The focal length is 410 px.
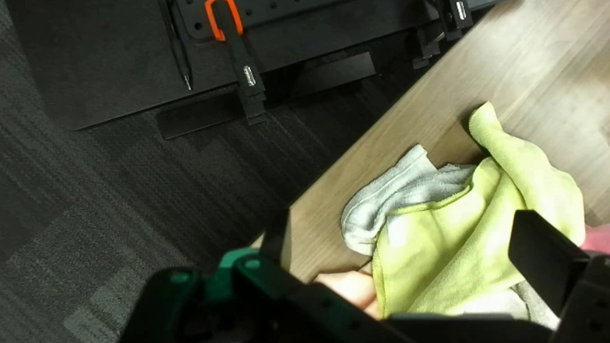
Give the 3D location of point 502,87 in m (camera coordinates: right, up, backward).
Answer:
(0.253, 0.108, -0.513)

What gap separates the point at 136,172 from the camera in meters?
1.15

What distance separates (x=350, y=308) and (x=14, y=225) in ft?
4.22

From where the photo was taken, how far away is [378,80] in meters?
1.24

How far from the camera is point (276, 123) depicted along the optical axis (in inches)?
47.38

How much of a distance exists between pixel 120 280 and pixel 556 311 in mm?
1207

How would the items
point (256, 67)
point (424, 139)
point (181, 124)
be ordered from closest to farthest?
point (256, 67) → point (424, 139) → point (181, 124)

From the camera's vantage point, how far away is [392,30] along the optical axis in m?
0.44

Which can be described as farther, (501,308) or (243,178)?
(243,178)

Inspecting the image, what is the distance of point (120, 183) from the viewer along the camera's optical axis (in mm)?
1146

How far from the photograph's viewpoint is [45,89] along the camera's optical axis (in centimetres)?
40.5

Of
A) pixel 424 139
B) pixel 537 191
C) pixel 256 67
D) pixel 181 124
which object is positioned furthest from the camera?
pixel 181 124

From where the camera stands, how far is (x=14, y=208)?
1.11 m

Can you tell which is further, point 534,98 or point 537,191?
point 534,98

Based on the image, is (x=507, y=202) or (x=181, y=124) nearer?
(x=507, y=202)

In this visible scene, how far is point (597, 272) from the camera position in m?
0.11

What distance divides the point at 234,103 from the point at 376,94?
0.43 metres

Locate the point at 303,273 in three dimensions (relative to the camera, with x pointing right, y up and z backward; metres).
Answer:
(-0.001, -0.118, -0.479)

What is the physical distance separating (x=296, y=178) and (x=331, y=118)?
8.22 inches

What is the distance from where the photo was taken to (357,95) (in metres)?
1.24

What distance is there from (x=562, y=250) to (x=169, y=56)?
0.39m

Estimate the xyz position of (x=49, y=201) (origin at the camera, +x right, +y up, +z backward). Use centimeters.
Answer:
(-67.5, -7.8, -112.4)

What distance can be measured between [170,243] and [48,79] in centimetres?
82.6
